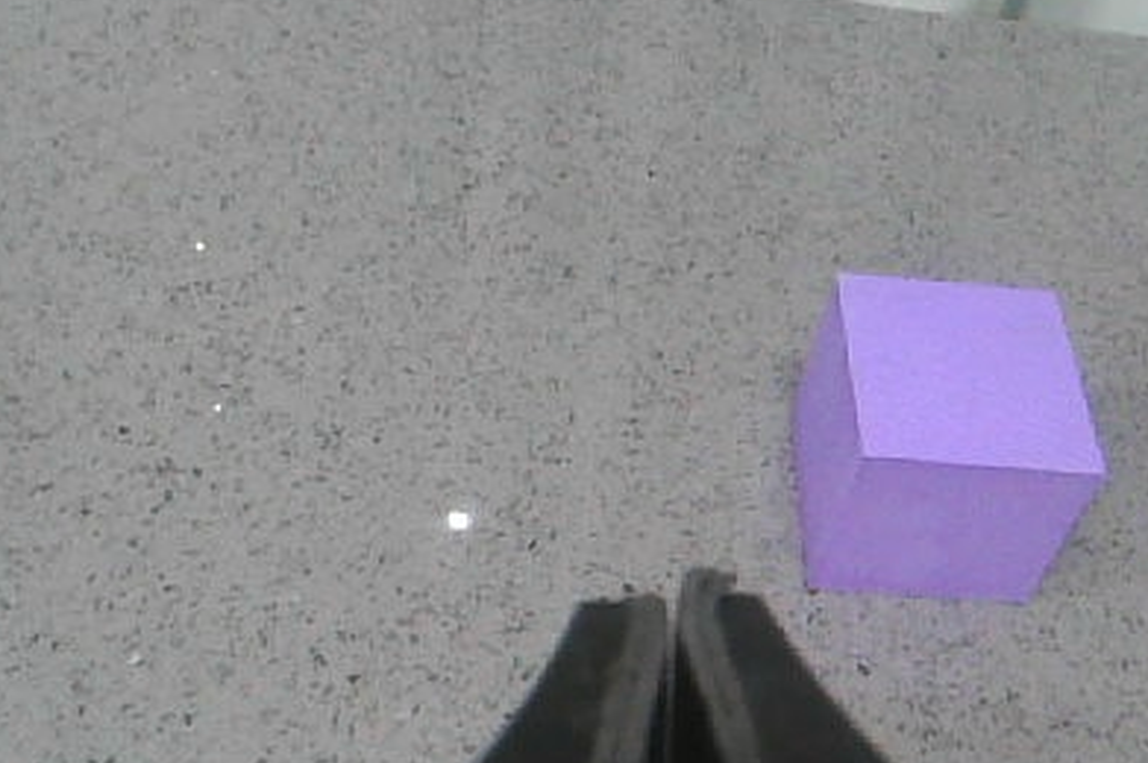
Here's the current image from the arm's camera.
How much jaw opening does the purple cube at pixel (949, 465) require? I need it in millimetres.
83 mm

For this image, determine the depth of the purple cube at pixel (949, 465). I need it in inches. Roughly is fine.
14 in

